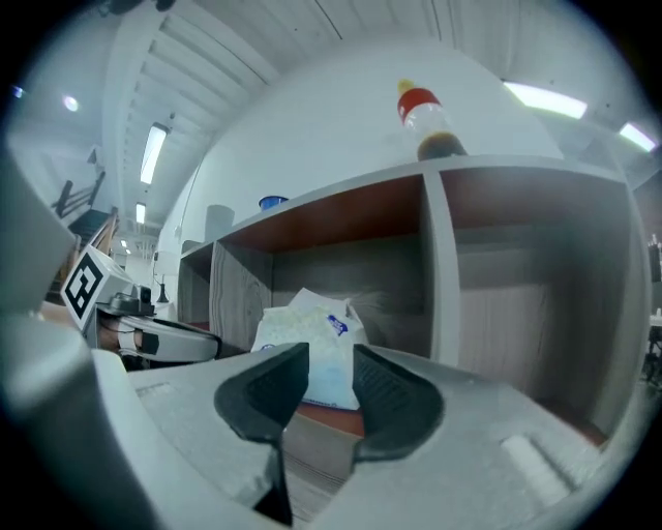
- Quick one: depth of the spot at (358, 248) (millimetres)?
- 251 millimeters
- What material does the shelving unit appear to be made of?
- Wood or wood-effect board
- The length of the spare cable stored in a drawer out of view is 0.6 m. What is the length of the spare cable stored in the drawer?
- 0.6 m
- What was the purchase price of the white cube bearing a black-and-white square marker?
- The price of the cube cannot be determined from the photo.
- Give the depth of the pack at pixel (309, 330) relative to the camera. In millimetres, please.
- 153 millimeters
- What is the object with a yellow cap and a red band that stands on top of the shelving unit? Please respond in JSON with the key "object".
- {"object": "bottle"}
